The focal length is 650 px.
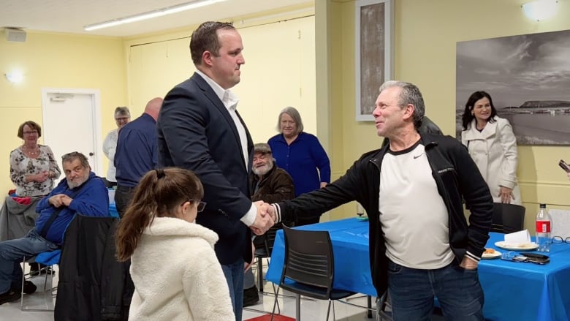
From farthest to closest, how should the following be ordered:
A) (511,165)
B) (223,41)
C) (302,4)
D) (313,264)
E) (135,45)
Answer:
(135,45) > (302,4) > (511,165) > (313,264) > (223,41)

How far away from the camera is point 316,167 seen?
594 cm

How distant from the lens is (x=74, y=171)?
5.14 m

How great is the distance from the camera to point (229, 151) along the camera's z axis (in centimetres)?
218

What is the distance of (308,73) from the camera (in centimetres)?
846

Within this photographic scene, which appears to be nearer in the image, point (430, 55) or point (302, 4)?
point (430, 55)

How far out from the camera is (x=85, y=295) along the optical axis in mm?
4547

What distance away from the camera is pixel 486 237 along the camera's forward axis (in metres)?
2.60

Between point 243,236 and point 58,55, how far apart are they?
31.5 feet

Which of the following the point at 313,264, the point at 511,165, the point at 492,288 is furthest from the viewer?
the point at 511,165

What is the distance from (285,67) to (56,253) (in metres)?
4.51

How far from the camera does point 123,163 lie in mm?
5277

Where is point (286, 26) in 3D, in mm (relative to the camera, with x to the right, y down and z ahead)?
(15, -1807, 8719)

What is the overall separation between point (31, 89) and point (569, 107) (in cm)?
849

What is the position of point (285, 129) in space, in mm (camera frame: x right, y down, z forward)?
(3, -280, 5891)

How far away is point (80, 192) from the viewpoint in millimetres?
5148

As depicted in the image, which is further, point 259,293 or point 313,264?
point 259,293

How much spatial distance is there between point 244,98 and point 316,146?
12.5ft

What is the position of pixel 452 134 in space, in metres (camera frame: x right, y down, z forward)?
(1.49, -0.23, 5.75)

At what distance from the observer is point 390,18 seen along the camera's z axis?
20.0ft

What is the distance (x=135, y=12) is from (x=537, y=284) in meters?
7.15

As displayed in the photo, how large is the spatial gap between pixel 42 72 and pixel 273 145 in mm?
6241

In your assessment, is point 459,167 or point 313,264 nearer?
point 459,167
